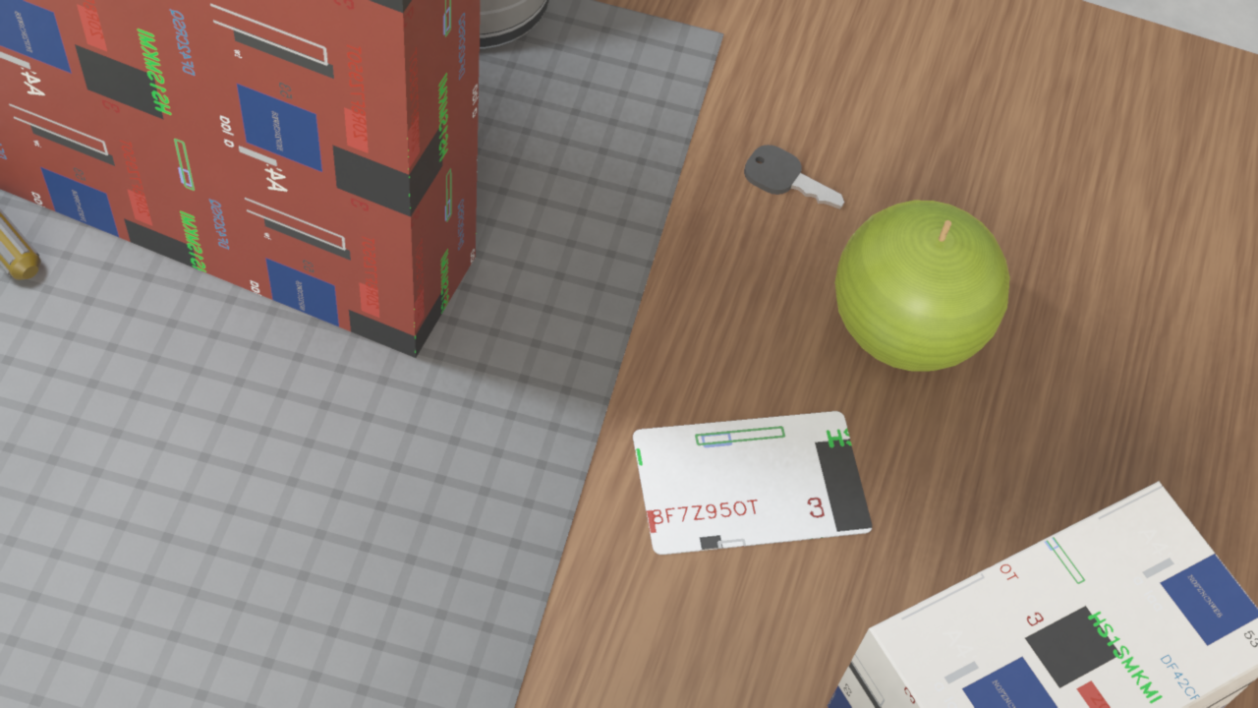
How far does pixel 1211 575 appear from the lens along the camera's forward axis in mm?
547

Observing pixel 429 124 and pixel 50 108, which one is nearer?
pixel 429 124

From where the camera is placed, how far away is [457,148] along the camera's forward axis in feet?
1.940

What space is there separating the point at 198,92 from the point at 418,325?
0.126 m

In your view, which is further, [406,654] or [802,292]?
[802,292]

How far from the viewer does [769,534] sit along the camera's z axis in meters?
0.620

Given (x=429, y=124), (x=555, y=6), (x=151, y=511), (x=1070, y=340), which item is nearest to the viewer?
(x=429, y=124)

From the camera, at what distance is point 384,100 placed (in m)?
0.522

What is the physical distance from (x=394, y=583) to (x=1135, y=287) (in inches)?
13.43

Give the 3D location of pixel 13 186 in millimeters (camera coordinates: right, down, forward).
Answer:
(-252, -69, 666)

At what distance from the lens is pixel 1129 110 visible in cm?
75.6

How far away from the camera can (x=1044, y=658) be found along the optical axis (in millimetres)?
525

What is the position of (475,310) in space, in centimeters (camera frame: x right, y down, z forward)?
(-6.3, -1.8, 66.2)

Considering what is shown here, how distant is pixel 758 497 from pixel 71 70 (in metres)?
0.298

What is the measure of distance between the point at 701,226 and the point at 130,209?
0.770 feet

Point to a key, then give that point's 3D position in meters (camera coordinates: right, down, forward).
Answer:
(785,176), at (0.069, -0.078, 0.712)

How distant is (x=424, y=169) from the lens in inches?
22.15

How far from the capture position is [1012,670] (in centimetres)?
52.2
